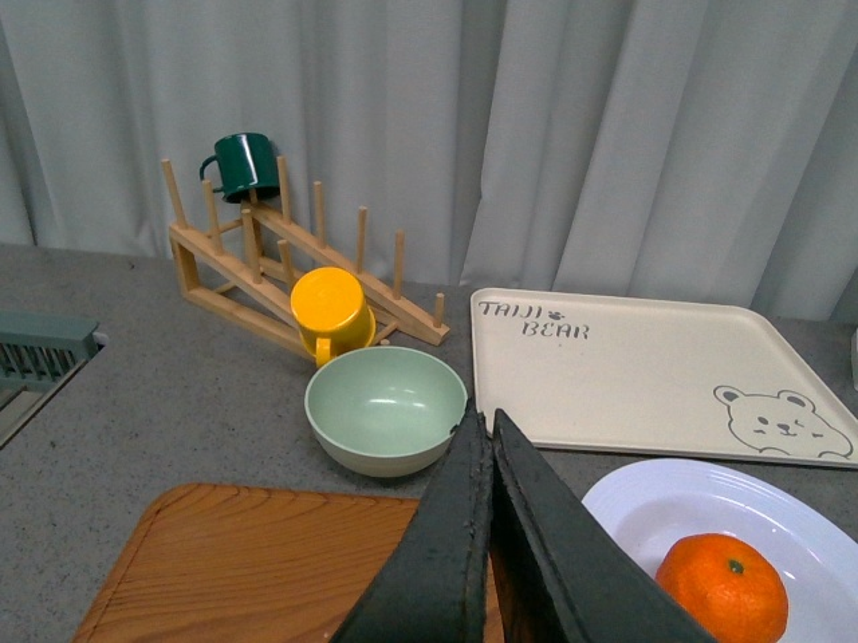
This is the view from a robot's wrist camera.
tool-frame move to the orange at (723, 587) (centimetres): right by 16.3, down by 22.0, forward by 11.5
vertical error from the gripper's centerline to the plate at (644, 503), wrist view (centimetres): down by 26.1
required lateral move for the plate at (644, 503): right
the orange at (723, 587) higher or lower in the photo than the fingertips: lower
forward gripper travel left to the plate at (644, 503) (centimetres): 21.5
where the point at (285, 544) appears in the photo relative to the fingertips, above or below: below
